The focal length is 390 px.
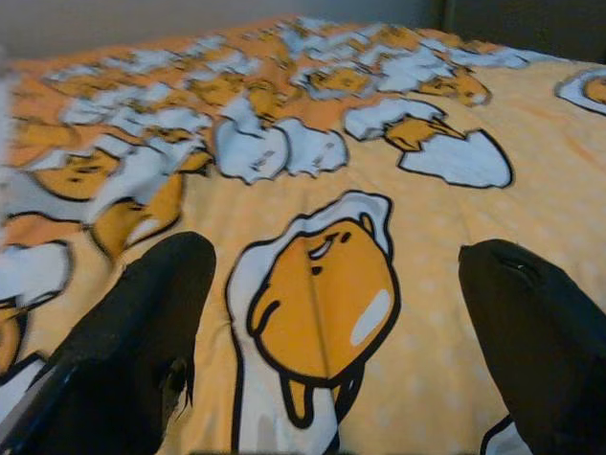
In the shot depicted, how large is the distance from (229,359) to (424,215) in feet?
0.697

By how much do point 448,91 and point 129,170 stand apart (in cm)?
45.4

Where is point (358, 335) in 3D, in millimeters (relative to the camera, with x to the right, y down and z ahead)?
(36, 71, 254)

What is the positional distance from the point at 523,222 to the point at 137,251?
326 mm

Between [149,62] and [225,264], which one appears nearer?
[225,264]

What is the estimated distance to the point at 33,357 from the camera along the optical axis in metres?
0.243

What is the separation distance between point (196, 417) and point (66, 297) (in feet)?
0.444

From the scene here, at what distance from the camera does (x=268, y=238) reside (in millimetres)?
328

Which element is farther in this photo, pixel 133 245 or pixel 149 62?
pixel 149 62

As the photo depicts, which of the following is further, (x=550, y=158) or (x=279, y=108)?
(x=279, y=108)

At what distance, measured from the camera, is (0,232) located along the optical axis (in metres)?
0.378

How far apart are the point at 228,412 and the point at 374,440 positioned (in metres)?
0.084

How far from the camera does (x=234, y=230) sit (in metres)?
0.342

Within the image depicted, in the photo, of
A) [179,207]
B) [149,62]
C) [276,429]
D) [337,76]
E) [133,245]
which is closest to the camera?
[276,429]

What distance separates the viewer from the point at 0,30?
38.98 inches

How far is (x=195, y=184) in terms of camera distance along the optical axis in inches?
15.50

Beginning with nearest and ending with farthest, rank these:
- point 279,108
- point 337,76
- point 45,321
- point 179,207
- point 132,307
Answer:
point 132,307 → point 45,321 → point 179,207 → point 279,108 → point 337,76

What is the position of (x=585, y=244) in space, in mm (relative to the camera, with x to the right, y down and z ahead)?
(235, 14, 320)

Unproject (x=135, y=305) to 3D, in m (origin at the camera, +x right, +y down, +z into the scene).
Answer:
(-0.028, 0.013, 0.066)

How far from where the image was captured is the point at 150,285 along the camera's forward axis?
71 mm

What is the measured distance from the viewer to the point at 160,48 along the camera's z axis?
100.8cm

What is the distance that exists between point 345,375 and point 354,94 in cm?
48.0

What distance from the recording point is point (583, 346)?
60mm
